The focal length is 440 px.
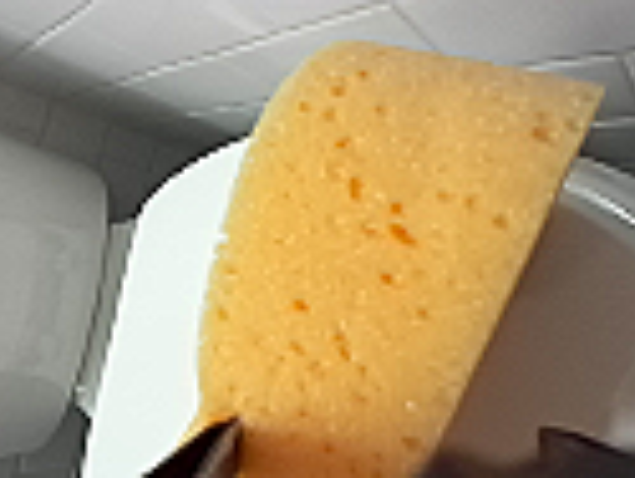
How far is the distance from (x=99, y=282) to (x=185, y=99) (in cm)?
22.6

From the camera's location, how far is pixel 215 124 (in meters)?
0.526

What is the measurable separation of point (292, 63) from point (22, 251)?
34.0cm

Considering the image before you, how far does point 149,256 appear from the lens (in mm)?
373

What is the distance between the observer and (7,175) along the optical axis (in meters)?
0.444

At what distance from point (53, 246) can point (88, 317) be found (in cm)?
8.7

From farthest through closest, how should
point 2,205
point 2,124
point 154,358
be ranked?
1. point 2,124
2. point 2,205
3. point 154,358

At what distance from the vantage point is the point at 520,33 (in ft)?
0.703

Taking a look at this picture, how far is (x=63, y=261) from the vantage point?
471 millimetres

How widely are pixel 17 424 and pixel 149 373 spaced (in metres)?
0.237

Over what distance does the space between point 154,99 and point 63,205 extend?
0.154 meters

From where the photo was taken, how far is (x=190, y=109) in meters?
0.487

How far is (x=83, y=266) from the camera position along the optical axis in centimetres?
48.5

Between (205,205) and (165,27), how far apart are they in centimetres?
12.8

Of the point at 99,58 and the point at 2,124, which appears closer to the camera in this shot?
the point at 99,58

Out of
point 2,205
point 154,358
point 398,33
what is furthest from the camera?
point 2,205

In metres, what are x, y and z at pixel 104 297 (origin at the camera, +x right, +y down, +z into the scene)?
(-0.245, 0.067, 0.502)

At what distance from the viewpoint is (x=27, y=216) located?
0.451m

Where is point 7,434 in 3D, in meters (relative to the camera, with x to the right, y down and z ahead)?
(-0.327, 0.207, 0.456)

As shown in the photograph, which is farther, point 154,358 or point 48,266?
point 48,266

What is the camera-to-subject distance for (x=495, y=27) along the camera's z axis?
21.6cm

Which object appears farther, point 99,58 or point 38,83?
point 38,83

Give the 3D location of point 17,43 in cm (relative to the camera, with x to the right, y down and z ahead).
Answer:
(-28.0, -18.3, 40.7)
